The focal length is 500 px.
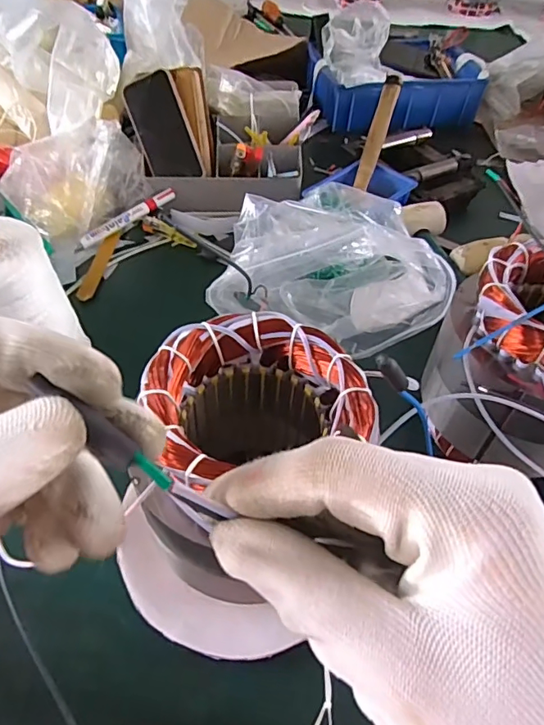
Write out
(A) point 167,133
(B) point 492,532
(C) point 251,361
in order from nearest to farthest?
(B) point 492,532, (C) point 251,361, (A) point 167,133

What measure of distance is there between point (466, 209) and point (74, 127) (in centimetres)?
58.3

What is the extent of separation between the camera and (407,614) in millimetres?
129

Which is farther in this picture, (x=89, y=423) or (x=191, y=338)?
(x=191, y=338)

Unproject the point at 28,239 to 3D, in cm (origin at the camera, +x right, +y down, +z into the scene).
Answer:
(-20.8, -10.5, 42.6)

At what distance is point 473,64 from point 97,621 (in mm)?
1086

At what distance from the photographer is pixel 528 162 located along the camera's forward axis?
2.812 ft

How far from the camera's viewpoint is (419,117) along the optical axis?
0.929 metres

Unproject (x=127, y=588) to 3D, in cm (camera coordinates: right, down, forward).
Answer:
(-11.1, 17.4, 38.3)

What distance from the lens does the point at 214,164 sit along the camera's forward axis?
27.84 inches

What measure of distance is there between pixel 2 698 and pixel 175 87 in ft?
2.269

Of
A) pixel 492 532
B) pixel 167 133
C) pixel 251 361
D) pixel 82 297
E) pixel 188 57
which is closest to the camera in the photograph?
pixel 492 532

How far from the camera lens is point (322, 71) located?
2.959 ft

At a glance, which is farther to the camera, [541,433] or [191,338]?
[541,433]

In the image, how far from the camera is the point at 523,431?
386 millimetres

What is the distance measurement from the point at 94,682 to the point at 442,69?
3.608 ft

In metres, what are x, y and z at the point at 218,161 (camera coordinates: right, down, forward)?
(-0.078, -0.292, 0.727)

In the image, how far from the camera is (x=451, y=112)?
93.5 cm

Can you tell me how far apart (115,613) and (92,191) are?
0.499 meters

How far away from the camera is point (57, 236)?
609 mm

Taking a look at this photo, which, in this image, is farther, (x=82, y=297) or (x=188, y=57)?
(x=188, y=57)

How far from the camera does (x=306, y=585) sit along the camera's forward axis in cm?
13.5

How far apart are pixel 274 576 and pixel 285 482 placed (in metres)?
0.026
